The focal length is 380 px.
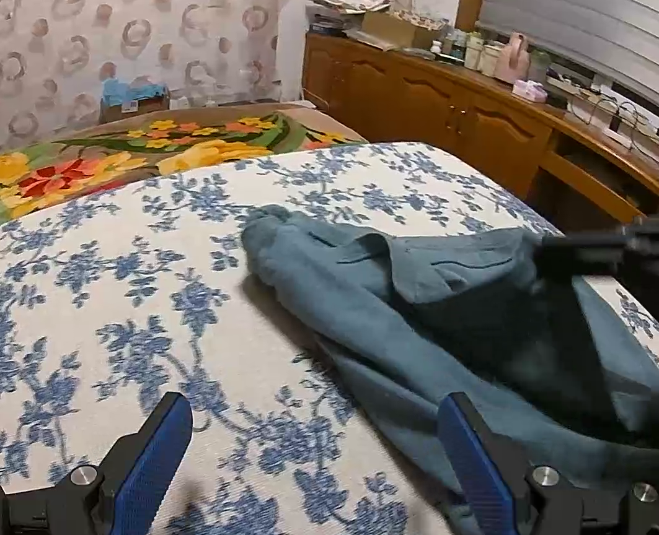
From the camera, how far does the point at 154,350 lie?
17.0cm

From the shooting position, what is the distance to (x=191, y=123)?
45.29 inches

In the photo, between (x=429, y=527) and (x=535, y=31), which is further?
(x=535, y=31)

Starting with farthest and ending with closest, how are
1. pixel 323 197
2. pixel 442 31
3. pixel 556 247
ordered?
pixel 442 31, pixel 323 197, pixel 556 247

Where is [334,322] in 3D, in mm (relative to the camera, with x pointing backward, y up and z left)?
(-170, -24, -2)

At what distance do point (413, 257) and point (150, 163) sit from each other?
2.917 ft

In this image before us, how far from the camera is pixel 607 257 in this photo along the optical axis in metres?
0.12

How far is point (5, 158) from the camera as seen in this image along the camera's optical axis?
0.87 metres

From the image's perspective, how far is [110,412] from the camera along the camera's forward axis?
140 mm

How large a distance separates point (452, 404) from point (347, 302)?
8.4 cm

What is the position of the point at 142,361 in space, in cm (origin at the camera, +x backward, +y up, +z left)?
(-16.4, -4.3, 8.9)

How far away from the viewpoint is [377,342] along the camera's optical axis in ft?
0.54

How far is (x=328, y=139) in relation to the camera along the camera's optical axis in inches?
44.61

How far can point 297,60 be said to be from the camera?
202.6cm

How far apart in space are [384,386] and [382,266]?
0.232 ft

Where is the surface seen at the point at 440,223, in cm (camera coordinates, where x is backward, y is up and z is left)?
(-29.7, 3.6, -8.8)

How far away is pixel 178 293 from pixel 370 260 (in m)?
0.11

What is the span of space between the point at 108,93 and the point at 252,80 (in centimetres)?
77.2

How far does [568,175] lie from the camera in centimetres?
108.0

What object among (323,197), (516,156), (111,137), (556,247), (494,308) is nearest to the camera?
(556,247)

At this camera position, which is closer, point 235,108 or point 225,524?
point 225,524

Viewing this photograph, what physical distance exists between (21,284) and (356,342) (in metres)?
0.21

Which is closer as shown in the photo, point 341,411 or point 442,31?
point 341,411
